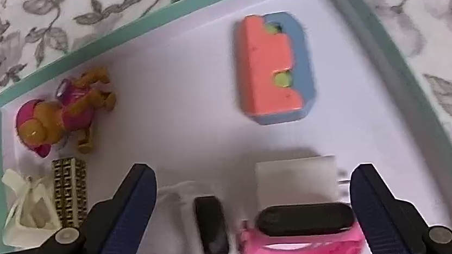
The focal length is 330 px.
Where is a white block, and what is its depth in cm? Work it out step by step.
Position in the image: (295, 176)
Endpoints: (256, 186), (339, 177)
Size in the image = sqrt((339 - 256)^2 + (186 - 177)^2) = 83 px
Actual size ≈ 4.2 cm
Depth = focal length * actual size / size in the image = 330 * 4.2 / 83 = 16.7 cm
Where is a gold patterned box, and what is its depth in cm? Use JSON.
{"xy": [70, 190], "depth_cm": 18.7}
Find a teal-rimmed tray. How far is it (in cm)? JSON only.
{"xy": [167, 16], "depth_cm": 22.4}
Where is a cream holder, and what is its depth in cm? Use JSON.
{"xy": [26, 211], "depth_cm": 16.9}
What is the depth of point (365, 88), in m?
0.20
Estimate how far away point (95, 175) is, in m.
0.20
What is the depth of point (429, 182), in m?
0.17
